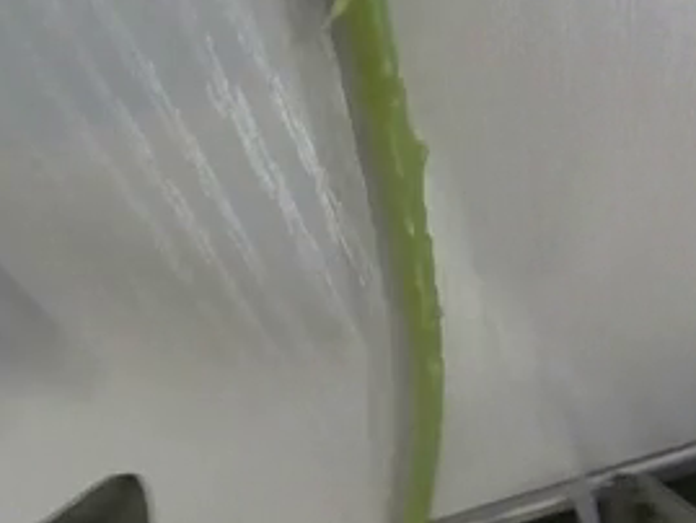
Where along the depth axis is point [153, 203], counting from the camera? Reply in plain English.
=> Along the camera's viewing axis, point [153, 203] is 5.2 in out.
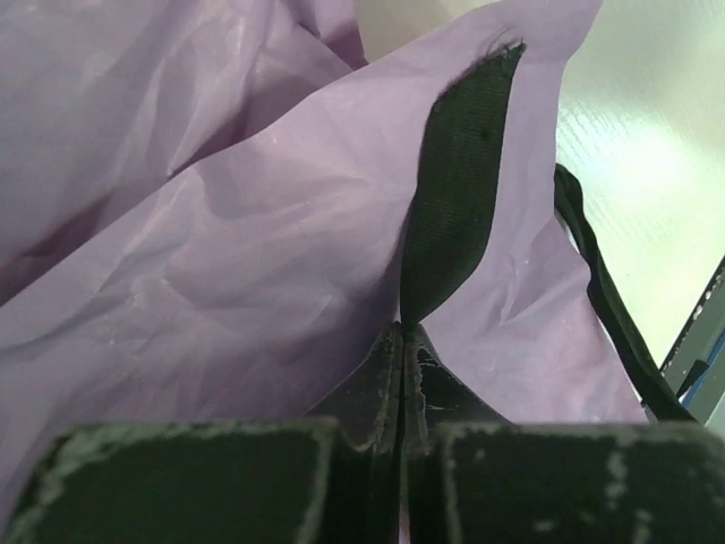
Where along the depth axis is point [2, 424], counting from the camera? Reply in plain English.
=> Along the camera's viewing axis, point [2, 424] is 4.4 in out.
